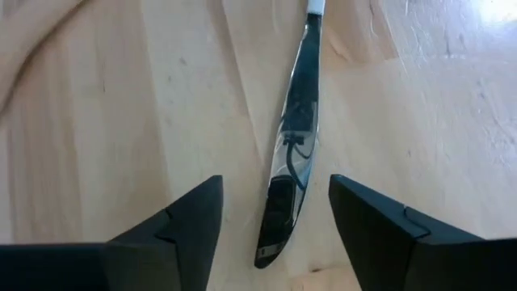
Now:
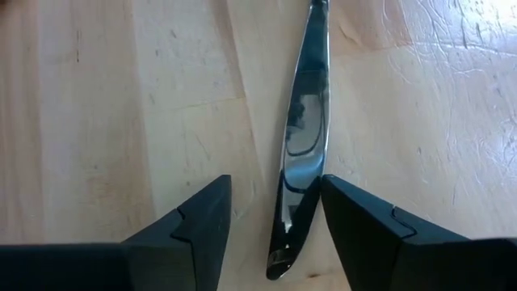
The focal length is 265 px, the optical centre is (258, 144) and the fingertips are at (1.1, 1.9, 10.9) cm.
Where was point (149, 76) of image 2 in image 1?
[164, 99]
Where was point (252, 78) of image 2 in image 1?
[254, 97]
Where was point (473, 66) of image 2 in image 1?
[458, 74]
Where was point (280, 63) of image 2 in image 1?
[278, 81]
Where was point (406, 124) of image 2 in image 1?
[396, 129]
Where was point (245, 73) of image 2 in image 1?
[248, 93]
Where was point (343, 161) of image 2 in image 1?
[339, 165]
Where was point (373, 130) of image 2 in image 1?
[364, 136]
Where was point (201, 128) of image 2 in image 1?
[211, 142]
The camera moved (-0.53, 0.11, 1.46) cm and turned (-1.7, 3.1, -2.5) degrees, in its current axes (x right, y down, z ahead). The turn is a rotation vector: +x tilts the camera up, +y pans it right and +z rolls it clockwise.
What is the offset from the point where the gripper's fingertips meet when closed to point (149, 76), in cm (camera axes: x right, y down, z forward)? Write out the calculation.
Match in image 1: (164, 99)
Lens distortion: small
Corrected for the turn = (164, 99) rotated by (1.7, -3.1, 2.5) degrees = (149, 85)
Shift in y = 85 - 76 = 9 px, too small to triangulate
Depth by eye ~ 11.2 cm
Right of the camera = (x - centre x) * depth / focal length = (149 - 258) * 11.2 / 265 = -4.6 cm
Down from the camera = (y - centre y) * depth / focal length = (76 - 144) * 11.2 / 265 = -2.9 cm
From the fingertips = (right, down, depth) - fingertips = (-4.6, -2.9, 11.2) - (1.1, 1.9, 10.9) = (-5.7, -4.8, 0.3) cm
Is that point where the fingertips would close? no
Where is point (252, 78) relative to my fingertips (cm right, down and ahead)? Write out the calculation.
Match in image 1: (254, 97)
Lens distortion: small
Corrected for the turn = (254, 97) rotated by (1.7, -3.1, 2.5) degrees = (242, 88)
Shift in x = 242 - 252 = -10 px
Pixels from centre = 242 - 258 = -16 px
Depth = (focal length * move right - pixels from centre * move ahead) / shift = (265 * (-0.53) - (-16) * 1.46) / (-10) = (-140.45 - (-23.36)) / (-10) = -117.09 / (-10) = 11.7 cm
Right of the camera = (x - centre x) * depth / focal length = (252 - 258) * 11.7 / 265 = -0.3 cm
Down from the camera = (y - centre y) * depth / focal length = (78 - 144) * 11.7 / 265 = -2.9 cm
From the fingertips = (right, down, depth) - fingertips = (-0.3, -2.9, 11.7) - (1.1, 1.9, 10.9) = (-1.4, -4.8, 0.8) cm
Is that point where the fingertips would close? no
